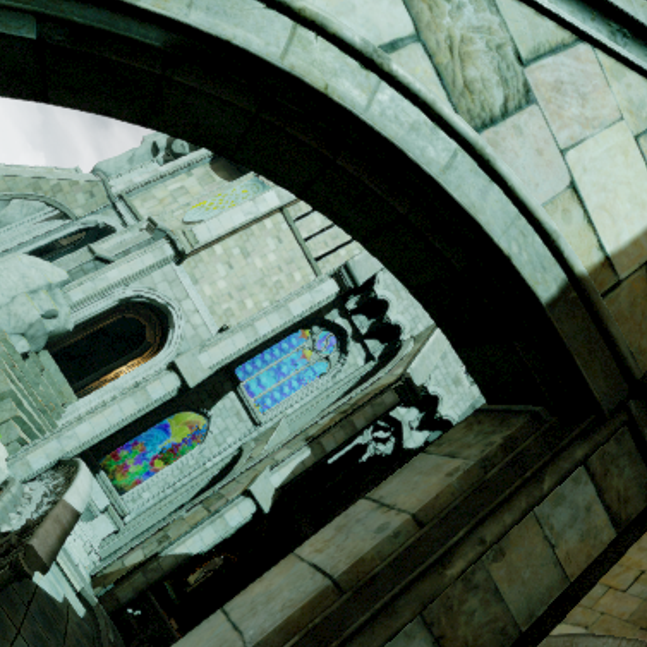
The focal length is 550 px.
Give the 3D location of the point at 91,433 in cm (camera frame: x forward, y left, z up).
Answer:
(1397, 612, -293)

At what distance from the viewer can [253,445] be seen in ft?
67.5

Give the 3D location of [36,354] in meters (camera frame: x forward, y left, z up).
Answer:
(19.12, 10.28, -1.16)

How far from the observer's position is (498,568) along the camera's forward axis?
2431 mm

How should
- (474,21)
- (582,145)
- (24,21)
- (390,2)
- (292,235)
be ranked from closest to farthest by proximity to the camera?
(24,21) < (390,2) < (474,21) < (582,145) < (292,235)

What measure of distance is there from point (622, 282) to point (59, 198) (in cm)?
2718

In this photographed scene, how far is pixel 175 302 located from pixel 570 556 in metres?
19.7

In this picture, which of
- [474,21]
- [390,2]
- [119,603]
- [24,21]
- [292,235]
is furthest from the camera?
[292,235]

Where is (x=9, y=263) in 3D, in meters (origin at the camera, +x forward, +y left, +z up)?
(18.14, 10.59, 1.95)

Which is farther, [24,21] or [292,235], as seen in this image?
[292,235]

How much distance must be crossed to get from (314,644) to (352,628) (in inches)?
6.6

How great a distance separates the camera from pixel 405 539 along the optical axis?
2434mm

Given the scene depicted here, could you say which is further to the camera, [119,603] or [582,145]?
[119,603]

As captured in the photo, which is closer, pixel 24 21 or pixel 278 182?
pixel 24 21

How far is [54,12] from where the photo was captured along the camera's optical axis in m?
2.04

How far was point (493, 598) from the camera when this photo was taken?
2401 millimetres

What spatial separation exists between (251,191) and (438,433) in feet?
43.9

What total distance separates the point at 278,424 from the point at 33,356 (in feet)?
30.6

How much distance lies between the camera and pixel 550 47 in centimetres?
297

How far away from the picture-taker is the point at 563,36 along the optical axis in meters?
3.03

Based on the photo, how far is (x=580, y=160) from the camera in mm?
2968

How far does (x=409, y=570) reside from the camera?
2.35m

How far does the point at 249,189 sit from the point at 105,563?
15.5 meters
